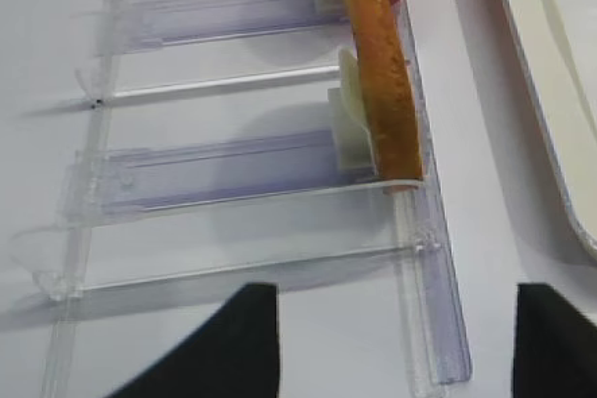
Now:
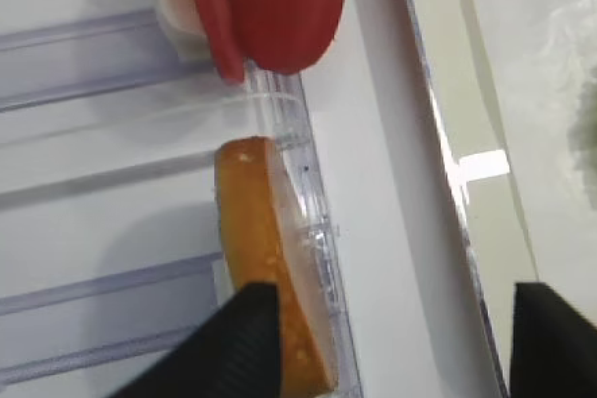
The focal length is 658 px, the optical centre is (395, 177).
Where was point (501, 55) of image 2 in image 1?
[570, 13]
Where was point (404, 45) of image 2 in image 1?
[489, 8]
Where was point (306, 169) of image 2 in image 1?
hidden
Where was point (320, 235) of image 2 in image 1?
hidden
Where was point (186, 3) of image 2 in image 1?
out of view
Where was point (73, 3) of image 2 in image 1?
out of view
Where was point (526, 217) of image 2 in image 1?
[594, 118]
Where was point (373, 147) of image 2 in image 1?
[461, 70]
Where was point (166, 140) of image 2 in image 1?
[297, 62]
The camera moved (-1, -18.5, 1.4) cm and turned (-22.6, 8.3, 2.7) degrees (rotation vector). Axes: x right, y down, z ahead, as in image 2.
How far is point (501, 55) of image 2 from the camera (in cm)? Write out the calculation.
Match in image 1: (570, 13)
Lens distortion: small
Without the rotation = (570, 13) rotated by (22.6, -8.3, -2.7) degrees = (479, -309)
Shift in y = -309 − 55 = -364 px
Pixels from centre = -309 − 177 = -486 px
Depth = (focal length × move down − pixels from centre × move ahead) ÷ shift = (658 × (-18.5) − (-486) × 1.4) ÷ (-364) = (-12173 − (-680.4)) ÷ (-364) = -11492.6 ÷ (-364) = 31.6 cm
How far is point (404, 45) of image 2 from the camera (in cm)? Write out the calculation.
Match in image 1: (489, 8)
Lens distortion: small
Without the rotation = (489, 8) rotated by (22.6, -8.3, -2.7) degrees = (385, -318)
Shift in y = -318 − 45 = -363 px
Pixels from centre = -318 − 177 = -495 px
Depth = (focal length × move down − pixels from centre × move ahead) ÷ shift = (658 × (-18.5) − (-495) × 1.4) ÷ (-363) = (-12173 − (-693)) ÷ (-363) = -11480 ÷ (-363) = 31.6 cm
